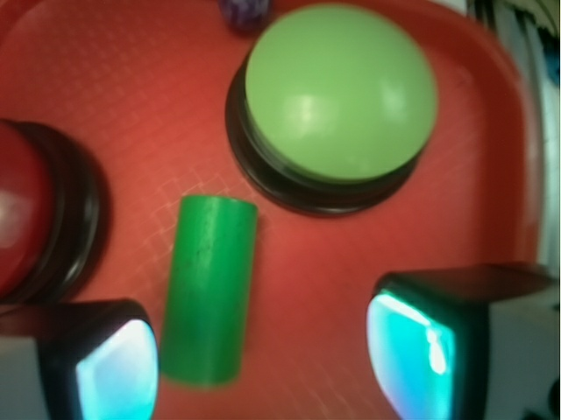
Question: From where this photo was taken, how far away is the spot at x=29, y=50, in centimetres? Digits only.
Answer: 13.1

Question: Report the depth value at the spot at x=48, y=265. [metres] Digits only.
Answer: 0.103

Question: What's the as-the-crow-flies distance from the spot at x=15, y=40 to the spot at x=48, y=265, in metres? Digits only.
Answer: 0.124

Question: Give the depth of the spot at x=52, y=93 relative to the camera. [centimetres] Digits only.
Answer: 12.8

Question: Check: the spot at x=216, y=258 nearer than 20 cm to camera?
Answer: Yes.

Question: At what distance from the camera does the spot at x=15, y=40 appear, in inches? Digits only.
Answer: 5.2

